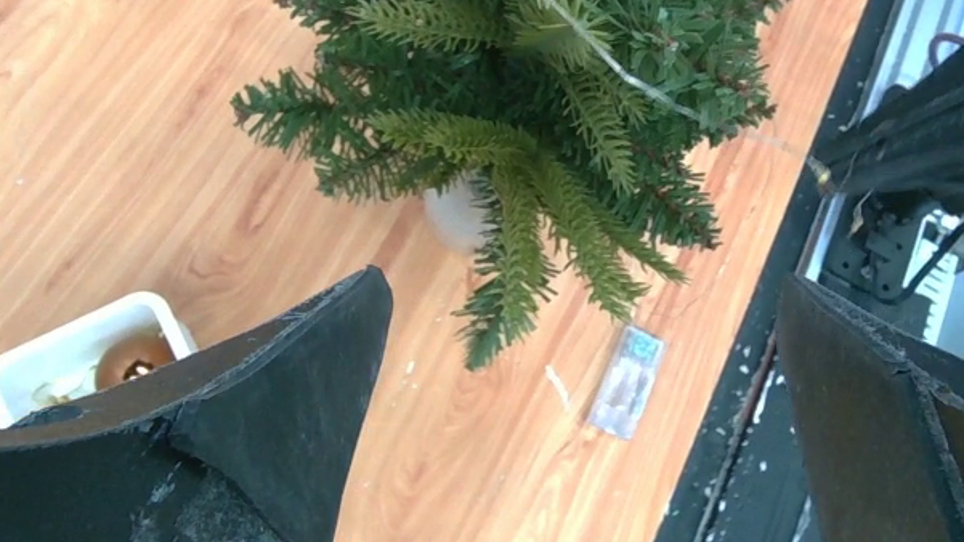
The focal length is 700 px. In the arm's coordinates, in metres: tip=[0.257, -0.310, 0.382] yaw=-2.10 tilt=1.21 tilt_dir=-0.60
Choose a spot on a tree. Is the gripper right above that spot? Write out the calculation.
Tree: pixel (523, 98)
Spot straight below the gripper: (479, 385)
Error right in the image ≈ -0.005 m (as if seen from straight overhead; perspective puts the point's pixel right of the landing spot)
Error up in the image ≈ 0.083 m
Image right, in the arm's axes = (cos(yaw), sin(yaw)) = (cos(-2.10), sin(-2.10)) = (-0.505, -0.863)
Image up, in the arm's axes = (-sin(yaw), cos(yaw)) = (0.863, -0.505)
Move = error right × image right + error up × image up = -0.005 × (-0.505, -0.863) + 0.083 × (0.863, -0.505) = (0.074, -0.038) m
Target = tip + move = (0.257, -0.310) + (0.074, -0.038) = (0.331, -0.348) m
Length of the move = √(0.074² + (-0.038)²) = 0.083 m
Lined up (within 0.02 m)? 0.083 ≥ 0.02, so no
